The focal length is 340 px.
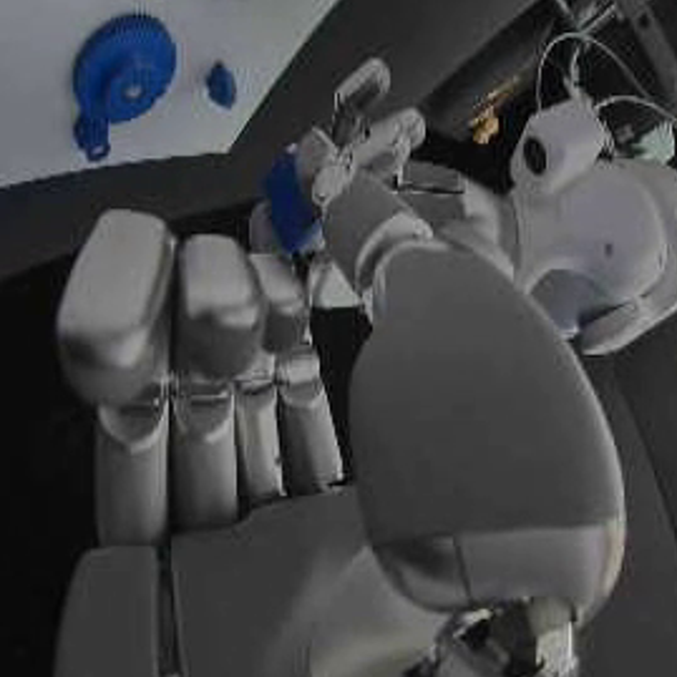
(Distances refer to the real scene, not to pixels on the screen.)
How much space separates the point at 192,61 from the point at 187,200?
7.39 inches

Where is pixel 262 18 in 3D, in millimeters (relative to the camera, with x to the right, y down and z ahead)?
(-53, -172, 185)

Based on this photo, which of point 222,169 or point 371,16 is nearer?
point 371,16

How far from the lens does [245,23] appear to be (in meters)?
0.18

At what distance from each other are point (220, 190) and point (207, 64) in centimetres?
20.3

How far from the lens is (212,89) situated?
0.20 meters

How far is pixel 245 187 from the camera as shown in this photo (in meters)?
0.43

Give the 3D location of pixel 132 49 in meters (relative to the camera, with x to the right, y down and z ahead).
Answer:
(-0.105, -0.114, 0.126)

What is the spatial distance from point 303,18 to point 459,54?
378mm

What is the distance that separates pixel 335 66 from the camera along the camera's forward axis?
0.30 metres

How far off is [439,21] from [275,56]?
23.7cm

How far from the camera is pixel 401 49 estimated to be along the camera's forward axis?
0.34 meters

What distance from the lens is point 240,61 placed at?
209 millimetres

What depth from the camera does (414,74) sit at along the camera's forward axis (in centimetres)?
43.2

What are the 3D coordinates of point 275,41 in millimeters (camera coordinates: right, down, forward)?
(-49, -179, 214)

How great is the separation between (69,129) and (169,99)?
2.86 inches

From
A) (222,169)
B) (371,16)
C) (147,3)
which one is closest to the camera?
(147,3)

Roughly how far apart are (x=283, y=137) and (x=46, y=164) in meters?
0.27

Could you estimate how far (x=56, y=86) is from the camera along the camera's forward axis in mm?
120

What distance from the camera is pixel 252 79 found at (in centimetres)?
23.8

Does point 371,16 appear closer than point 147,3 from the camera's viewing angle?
No

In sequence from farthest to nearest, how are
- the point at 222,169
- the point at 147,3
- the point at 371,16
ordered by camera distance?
the point at 222,169 → the point at 371,16 → the point at 147,3
